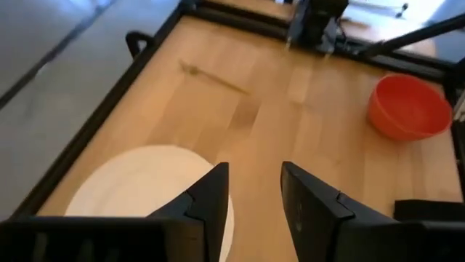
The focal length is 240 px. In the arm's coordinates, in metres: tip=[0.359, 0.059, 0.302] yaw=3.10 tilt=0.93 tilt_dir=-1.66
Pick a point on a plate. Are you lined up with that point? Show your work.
Plate: pixel (138, 193)
Where the gripper would land, going straight down: (227, 253)
Gap right in the picture ≈ -0.158 m
Gap up in the picture ≈ 0.091 m
Picture right, in the arm's axes = (cos(yaw), sin(yaw)) = (cos(3.10), sin(3.10)) = (-0.999, 0.042)
Picture up, in the arm's axes = (-sin(yaw), cos(yaw)) = (-0.042, -0.999)
Move = gap right · picture right + gap up · picture up = -0.158 · (-0.999, 0.042) + 0.091 · (-0.042, -0.999) = (0.154, -0.098) m
Target = tip + move = (0.359, 0.059) + (0.154, -0.098) = (0.513, -0.039) m
Distance to move = √(0.154² + (-0.098)²) = 0.183 m
Lined up (within 0.02 m)? 0.183 ≥ 0.02, so no
